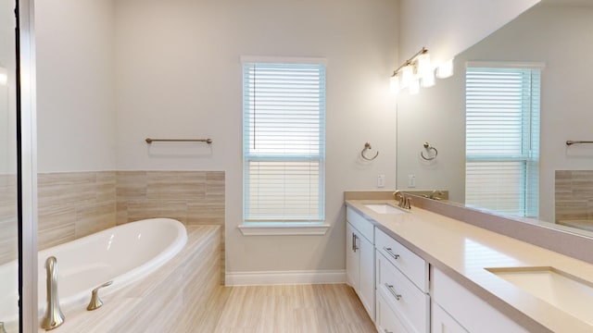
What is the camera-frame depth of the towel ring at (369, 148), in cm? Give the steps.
Edges: (364, 144), (377, 156)
True span across the view: about 18.3 cm
Apparent span = sqrt((377 - 364)^2 + (156 - 144)^2) = 18 px
Focal length: about 270 px
Depth = focal length * true span / apparent span = 270 * 18.3 / 18 = 274.5 cm
